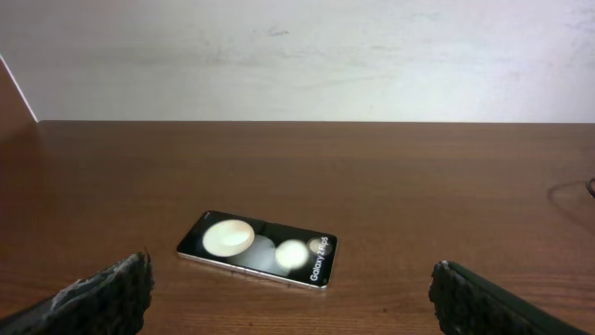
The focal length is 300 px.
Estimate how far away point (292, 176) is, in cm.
45.2
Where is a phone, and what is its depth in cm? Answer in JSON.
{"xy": [275, 251], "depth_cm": 31.6}
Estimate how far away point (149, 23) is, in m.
0.524
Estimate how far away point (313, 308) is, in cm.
26.9
